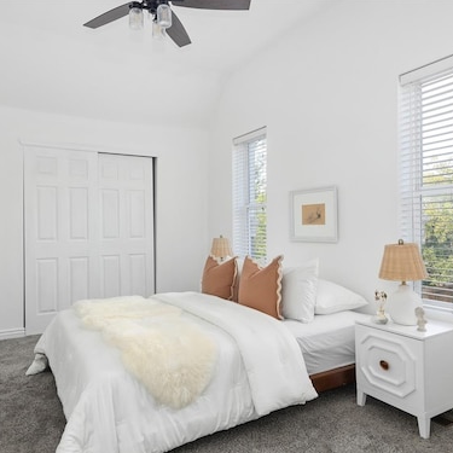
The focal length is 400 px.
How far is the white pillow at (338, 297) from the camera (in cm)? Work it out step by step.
Edge pixels: (315, 302), (368, 302)
Physical size: about 39.5 cm
Size in pixels = 368 - 315 = 53 px
Depth = focal length * physical size / size in pixels = 400 * 39.5 / 53 = 298.1 cm
